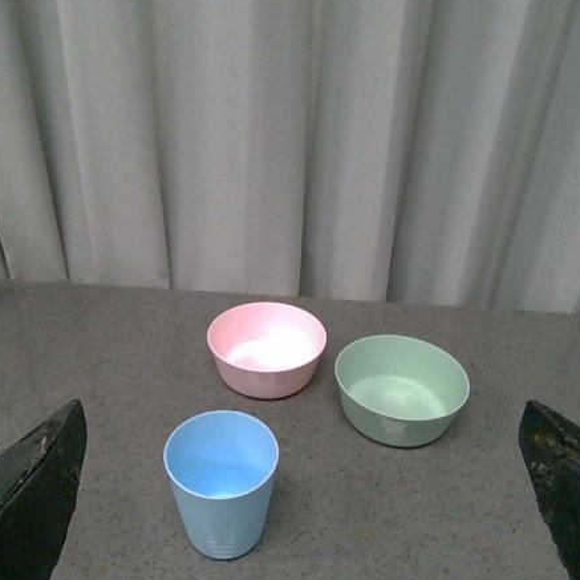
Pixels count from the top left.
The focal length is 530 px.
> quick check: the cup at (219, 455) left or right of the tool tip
Left
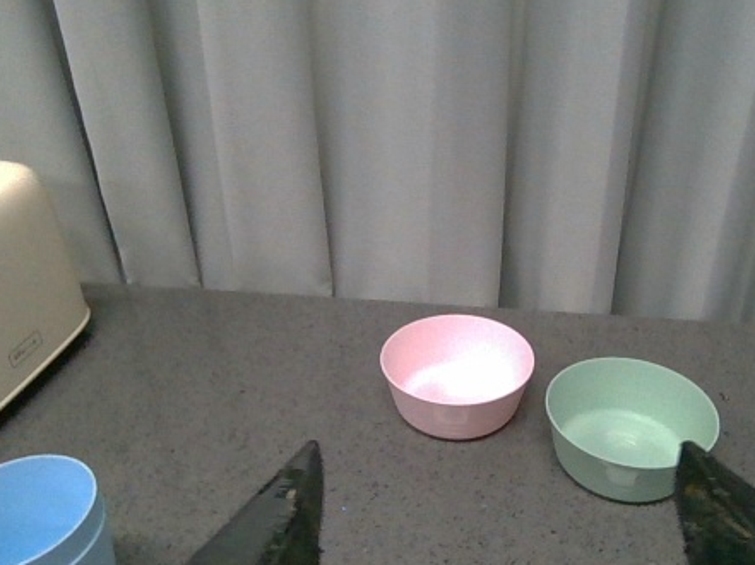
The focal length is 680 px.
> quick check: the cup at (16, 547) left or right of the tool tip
Left
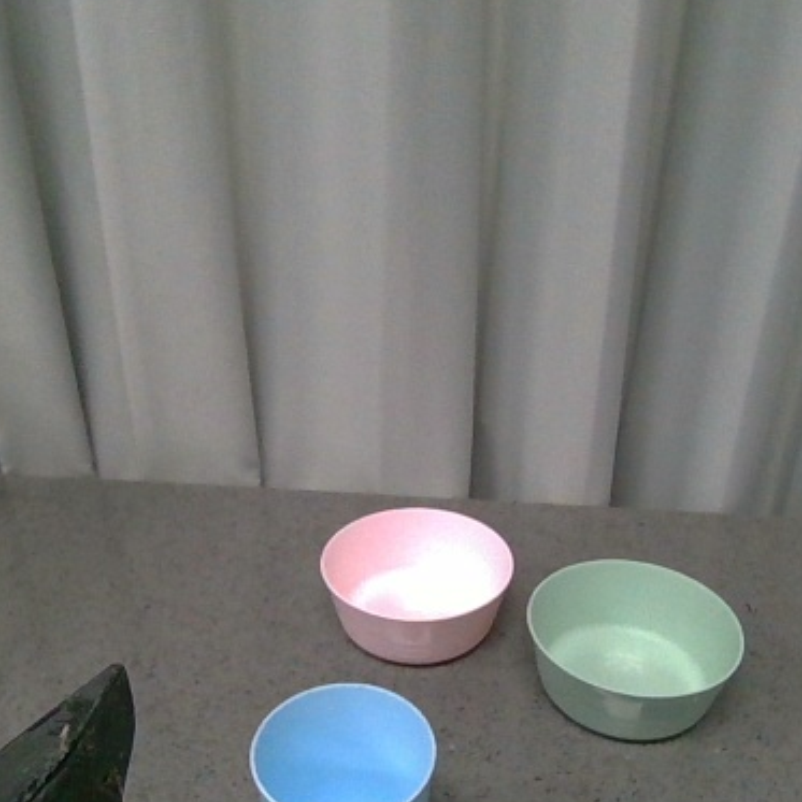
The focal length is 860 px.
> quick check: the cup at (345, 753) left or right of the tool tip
Left
